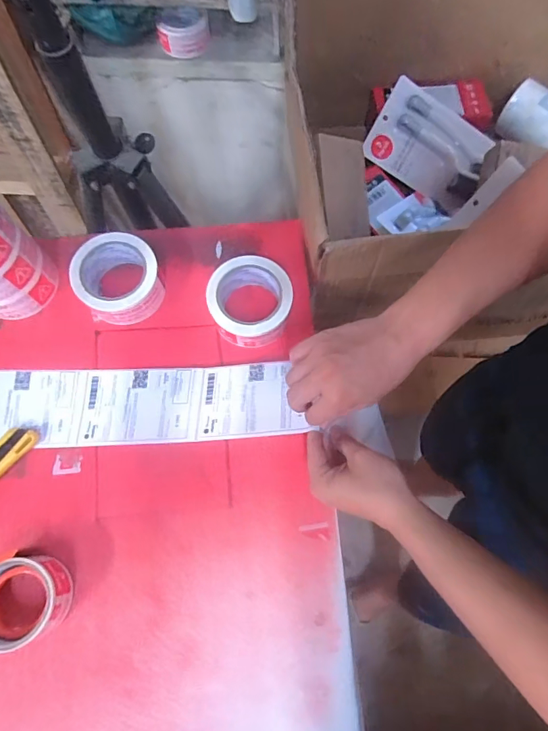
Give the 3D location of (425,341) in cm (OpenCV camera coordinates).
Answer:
(14.7, -2.1, 41.0)

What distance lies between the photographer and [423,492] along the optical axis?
1.096m

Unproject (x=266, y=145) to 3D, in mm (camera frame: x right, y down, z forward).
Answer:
(-16, -533, 1106)

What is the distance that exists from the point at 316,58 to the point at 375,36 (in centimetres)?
11.5

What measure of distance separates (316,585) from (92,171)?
0.651 metres

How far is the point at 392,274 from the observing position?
57.5 cm

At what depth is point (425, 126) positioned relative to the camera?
879 millimetres

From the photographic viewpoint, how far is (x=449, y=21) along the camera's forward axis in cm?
84.1

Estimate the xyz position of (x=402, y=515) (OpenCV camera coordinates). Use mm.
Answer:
(125, 146, 402)

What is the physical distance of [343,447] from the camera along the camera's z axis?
458mm

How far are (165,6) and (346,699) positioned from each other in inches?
45.06

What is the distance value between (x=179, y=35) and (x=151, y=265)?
1.979 feet

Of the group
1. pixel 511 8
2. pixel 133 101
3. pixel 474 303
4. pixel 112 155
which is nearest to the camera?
pixel 474 303

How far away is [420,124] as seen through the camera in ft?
2.883

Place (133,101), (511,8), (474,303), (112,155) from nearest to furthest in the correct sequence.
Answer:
(474,303)
(112,155)
(511,8)
(133,101)

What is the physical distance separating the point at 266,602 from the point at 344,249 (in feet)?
1.378

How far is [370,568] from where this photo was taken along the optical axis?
4.008 feet

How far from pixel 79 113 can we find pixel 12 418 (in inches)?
16.04

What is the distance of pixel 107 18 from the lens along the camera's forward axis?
0.861 m

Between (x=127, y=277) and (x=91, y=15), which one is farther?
(x=91, y=15)

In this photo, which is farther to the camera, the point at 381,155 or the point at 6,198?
the point at 6,198

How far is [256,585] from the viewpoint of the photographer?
497 millimetres

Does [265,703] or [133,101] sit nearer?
[265,703]
